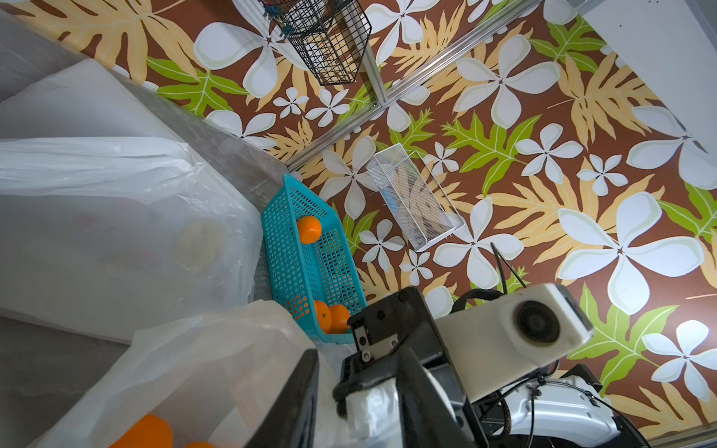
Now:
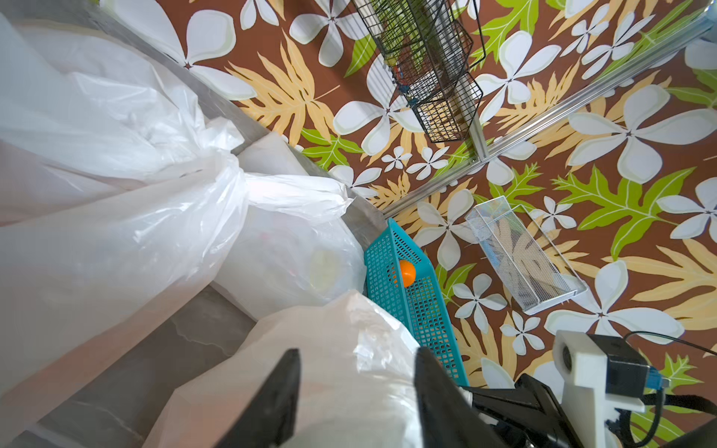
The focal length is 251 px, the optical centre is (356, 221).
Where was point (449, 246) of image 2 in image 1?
[355, 195]
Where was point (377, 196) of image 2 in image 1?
[277, 146]
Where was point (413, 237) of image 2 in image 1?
[319, 190]
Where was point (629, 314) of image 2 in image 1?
[491, 241]
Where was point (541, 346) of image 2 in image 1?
[430, 276]
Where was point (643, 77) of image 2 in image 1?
[514, 25]
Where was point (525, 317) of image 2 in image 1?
[419, 253]
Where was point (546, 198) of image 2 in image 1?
[436, 144]
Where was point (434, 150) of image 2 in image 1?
[332, 93]
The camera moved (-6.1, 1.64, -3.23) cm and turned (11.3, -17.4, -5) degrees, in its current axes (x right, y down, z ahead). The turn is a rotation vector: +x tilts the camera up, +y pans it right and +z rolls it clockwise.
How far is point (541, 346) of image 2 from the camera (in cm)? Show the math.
Same point in image 1: (430, 276)
Lens distortion: small, but non-square pixels can throw off triangulation
Estimated depth ≈ 62.4 cm
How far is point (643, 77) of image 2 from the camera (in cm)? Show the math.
Same point in image 1: (514, 25)
Lens distortion: small, but non-square pixels can throw off triangulation
Estimated depth ≈ 67.8 cm
